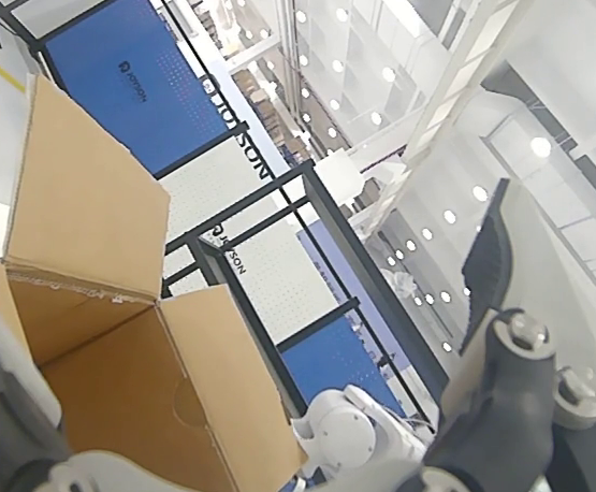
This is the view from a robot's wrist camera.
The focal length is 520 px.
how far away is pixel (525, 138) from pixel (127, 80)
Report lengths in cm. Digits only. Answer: 478.0
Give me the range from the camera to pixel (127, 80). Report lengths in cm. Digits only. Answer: 354.8
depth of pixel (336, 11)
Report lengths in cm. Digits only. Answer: 613.3
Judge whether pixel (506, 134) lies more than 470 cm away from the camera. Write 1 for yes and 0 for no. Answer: 1
